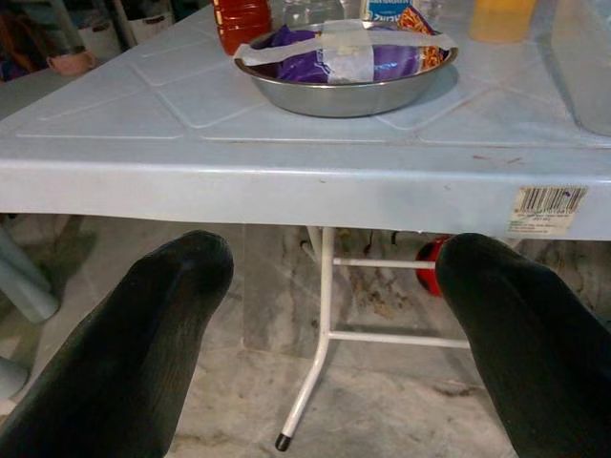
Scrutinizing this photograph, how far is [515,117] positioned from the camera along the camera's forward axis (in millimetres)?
259

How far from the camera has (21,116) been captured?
1.044 ft

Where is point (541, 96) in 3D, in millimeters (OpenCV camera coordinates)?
(168, -95, 282)

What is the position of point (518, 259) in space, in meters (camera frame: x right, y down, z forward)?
(0.044, 0.007, 0.081)

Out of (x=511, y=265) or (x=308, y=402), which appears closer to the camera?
(x=511, y=265)

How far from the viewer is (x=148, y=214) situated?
0.259 m

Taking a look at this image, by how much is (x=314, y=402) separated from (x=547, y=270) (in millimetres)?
856

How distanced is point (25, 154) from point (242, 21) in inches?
8.99

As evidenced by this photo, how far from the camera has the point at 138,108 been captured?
1.026ft

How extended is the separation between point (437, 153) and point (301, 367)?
77.7cm

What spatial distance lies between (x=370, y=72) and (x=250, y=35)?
179mm

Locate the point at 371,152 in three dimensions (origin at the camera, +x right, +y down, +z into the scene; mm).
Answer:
(38, -45, 234)

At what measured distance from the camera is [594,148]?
0.730 feet

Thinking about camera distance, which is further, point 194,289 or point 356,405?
point 356,405

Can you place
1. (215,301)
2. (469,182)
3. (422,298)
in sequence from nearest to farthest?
(215,301), (469,182), (422,298)

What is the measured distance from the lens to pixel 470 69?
0.333m

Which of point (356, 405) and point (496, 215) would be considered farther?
point (356, 405)

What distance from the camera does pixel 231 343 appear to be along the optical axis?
965 millimetres

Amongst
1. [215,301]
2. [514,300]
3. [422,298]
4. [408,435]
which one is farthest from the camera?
[422,298]

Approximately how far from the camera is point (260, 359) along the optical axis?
0.930 m

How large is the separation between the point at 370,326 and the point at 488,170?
2.670ft

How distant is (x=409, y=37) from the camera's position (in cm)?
29.2

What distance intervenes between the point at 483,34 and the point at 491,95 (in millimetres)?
140
